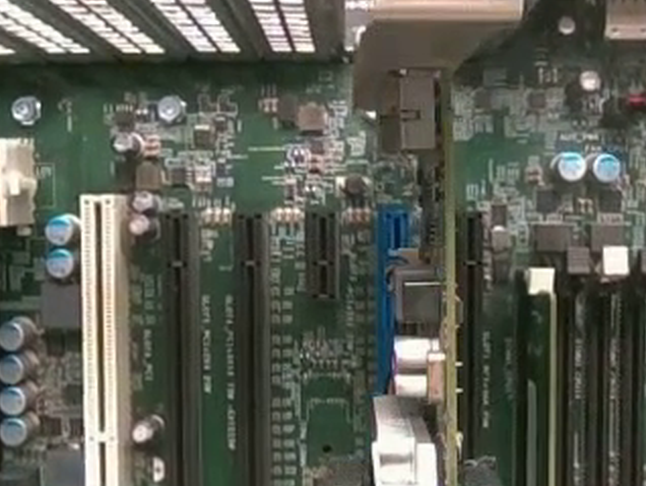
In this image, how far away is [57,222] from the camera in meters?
0.227

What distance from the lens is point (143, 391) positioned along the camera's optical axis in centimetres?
23.5

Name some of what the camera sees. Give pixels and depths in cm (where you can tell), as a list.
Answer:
- gpu [411,417]
- green motherboard [287,354]: 23.3 cm

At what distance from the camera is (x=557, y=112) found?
22.8cm

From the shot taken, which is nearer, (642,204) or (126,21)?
(126,21)

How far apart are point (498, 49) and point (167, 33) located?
9.4 centimetres

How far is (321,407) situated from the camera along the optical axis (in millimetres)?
233

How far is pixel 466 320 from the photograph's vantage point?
22.3 centimetres

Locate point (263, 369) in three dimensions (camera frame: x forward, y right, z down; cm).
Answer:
(22.5, -1.6, 3.5)

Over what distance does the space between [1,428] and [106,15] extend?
0.405 feet

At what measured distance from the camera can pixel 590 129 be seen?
228 mm

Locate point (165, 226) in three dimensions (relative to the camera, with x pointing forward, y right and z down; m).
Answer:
(0.226, -0.044, -0.005)

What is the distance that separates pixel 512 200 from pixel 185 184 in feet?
0.310

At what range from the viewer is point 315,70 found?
0.232 m

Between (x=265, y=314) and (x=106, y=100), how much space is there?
7.7cm

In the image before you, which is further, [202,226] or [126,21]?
[202,226]

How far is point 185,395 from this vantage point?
8.92 inches

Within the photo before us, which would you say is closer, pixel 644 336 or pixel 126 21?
pixel 126 21
